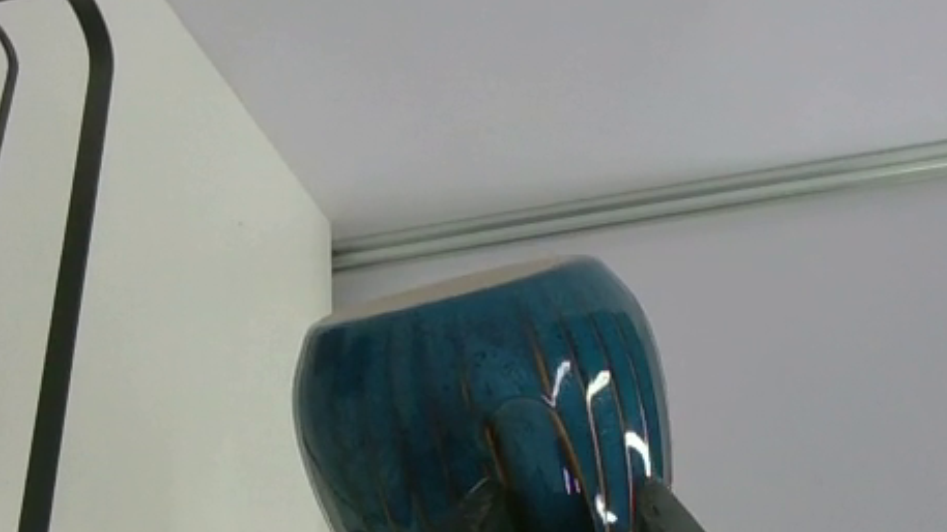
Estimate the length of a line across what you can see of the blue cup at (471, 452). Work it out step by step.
Physical size ≈ 7.4 cm
Edge pixels: (312, 484), (666, 413)
Size in pixels = √((666 - 312)² + (484 - 413)²) = 361 px
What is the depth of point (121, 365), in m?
0.492
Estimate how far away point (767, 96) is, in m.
0.807
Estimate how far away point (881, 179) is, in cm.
92.5
